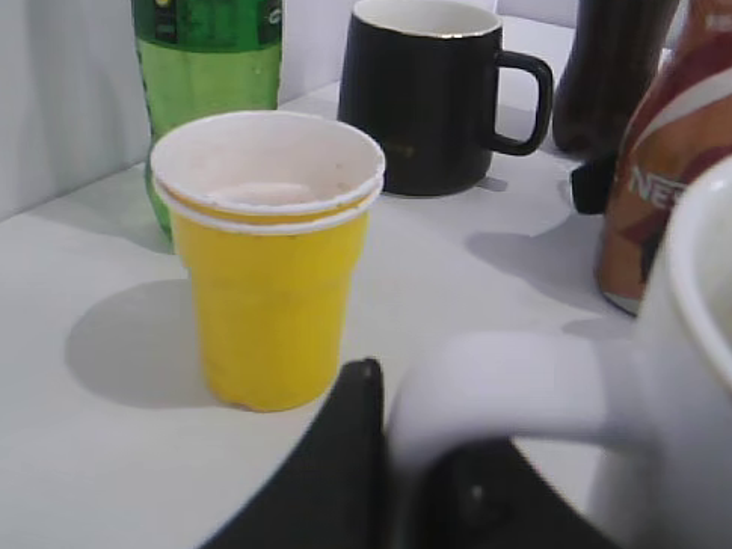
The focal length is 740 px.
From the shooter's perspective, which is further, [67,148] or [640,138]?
[67,148]

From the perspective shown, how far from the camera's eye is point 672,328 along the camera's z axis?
0.254ft

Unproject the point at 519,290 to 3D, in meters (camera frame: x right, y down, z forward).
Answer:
(0.068, 0.007, 0.327)

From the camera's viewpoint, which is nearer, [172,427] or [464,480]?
[464,480]

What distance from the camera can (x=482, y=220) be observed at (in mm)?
377

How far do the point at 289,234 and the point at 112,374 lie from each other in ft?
0.32

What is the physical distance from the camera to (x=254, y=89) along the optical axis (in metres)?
0.30

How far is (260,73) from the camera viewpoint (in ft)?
0.97

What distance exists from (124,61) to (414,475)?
0.33m

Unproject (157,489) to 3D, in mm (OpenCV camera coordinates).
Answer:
(-61, 62, 226)

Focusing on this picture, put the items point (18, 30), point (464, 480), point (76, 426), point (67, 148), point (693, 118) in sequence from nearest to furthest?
1. point (464, 480)
2. point (76, 426)
3. point (693, 118)
4. point (18, 30)
5. point (67, 148)

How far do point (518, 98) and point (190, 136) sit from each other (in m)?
0.34

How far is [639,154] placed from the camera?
29.5 cm

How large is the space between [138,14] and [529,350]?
0.24 metres

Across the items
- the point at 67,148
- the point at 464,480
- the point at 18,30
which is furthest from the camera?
the point at 67,148

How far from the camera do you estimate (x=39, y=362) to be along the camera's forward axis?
267 mm

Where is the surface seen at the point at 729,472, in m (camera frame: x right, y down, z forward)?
(0.034, 0.019, 0.071)

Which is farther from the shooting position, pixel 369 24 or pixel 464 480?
pixel 369 24

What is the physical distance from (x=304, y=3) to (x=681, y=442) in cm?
45.5

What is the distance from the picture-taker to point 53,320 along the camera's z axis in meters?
0.29

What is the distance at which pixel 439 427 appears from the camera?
0.09 meters

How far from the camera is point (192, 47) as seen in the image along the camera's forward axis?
10.94 inches

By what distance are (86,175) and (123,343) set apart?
0.13 metres
